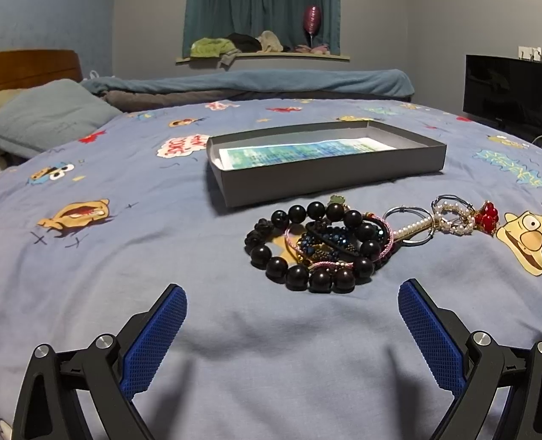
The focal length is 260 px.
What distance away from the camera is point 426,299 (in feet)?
0.274

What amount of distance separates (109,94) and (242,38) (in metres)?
1.568

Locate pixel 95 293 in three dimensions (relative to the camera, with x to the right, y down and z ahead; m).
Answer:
(-0.115, 0.048, 0.138)

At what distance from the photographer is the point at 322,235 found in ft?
0.612

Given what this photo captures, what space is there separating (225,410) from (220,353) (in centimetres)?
3.2

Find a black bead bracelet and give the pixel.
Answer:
(314,245)

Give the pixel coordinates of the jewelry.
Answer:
[357, 241]

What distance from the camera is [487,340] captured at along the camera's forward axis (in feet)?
0.179

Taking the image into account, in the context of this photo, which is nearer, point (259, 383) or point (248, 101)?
point (259, 383)

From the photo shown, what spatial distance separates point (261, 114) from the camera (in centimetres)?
76.5

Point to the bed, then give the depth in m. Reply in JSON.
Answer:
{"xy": [79, 271], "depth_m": 0.154}

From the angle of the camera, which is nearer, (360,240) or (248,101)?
(360,240)

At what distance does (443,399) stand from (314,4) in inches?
126.22

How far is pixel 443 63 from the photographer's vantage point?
1.571m

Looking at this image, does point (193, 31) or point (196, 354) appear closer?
point (196, 354)

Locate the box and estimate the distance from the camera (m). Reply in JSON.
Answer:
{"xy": [326, 175], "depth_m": 0.245}

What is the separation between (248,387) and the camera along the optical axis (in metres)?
0.107

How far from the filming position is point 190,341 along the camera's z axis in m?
0.126

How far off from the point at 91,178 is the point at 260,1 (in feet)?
9.652

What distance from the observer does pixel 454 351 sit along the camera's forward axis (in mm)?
57

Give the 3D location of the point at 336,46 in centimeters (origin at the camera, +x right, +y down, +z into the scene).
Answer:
(58.5, -164.0, 203.2)
